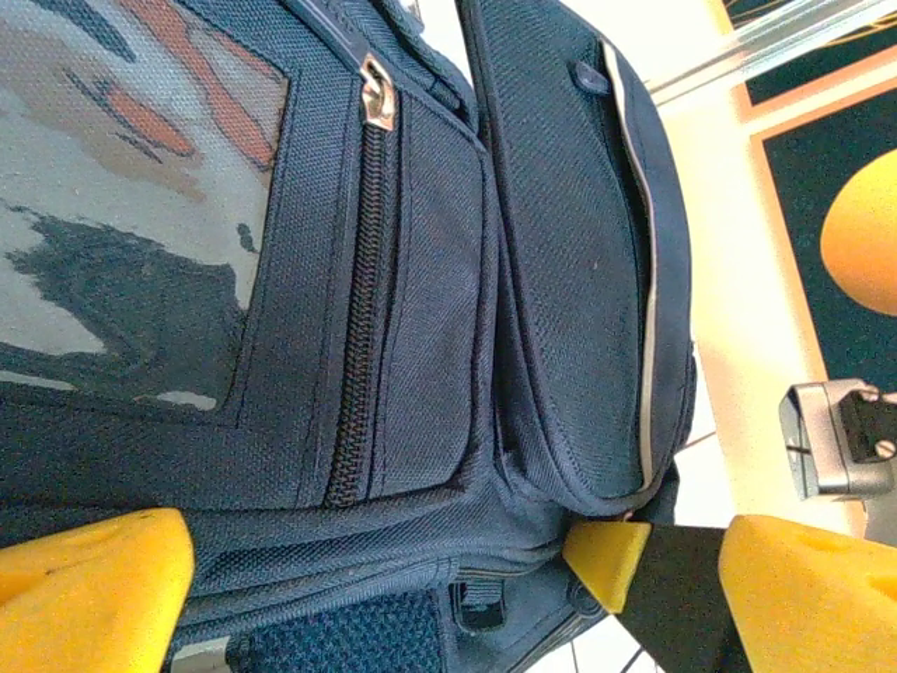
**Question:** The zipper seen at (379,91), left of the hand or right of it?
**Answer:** Left, I think.

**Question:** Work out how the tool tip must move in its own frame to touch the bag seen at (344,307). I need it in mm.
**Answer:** It's 25 mm left, 22 mm up and 48 mm forward.

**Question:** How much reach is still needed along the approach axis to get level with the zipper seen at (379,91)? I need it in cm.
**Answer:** 9 cm.

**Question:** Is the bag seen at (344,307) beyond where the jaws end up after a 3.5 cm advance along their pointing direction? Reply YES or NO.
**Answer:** YES

